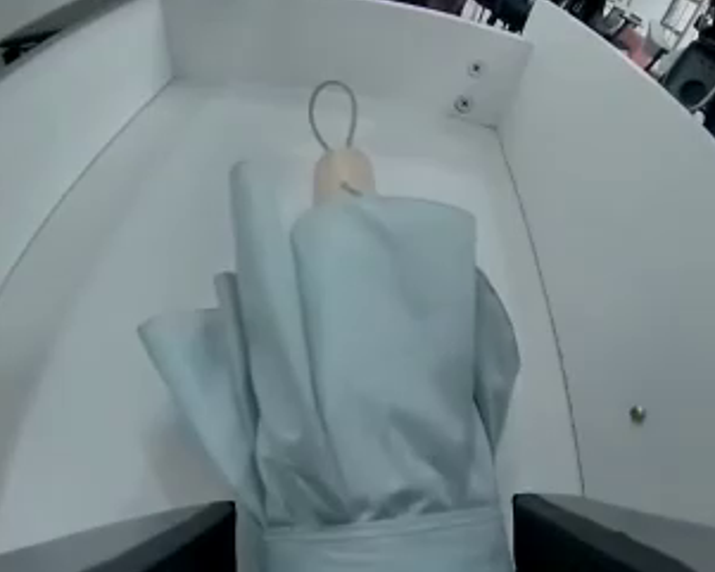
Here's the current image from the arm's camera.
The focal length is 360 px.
Question: What is the range offset of the surface at (131, 34) behind the open drawer located at (661, 369)?
Answer: 0.112 m

Question: Say the depth of the folded umbrella located at (364, 369).
Answer: 0.083 m

Question: In terms of depth, which comes first from the camera: the surface at (623, 392) or the surface at (443, 169)?
Answer: the surface at (623, 392)

Question: Quick one: depth of the surface at (371, 51)?
Answer: 0.253 m

Question: Of the two, the surface at (231, 74) and the surface at (160, 288), which one is farther back?
Answer: the surface at (231, 74)

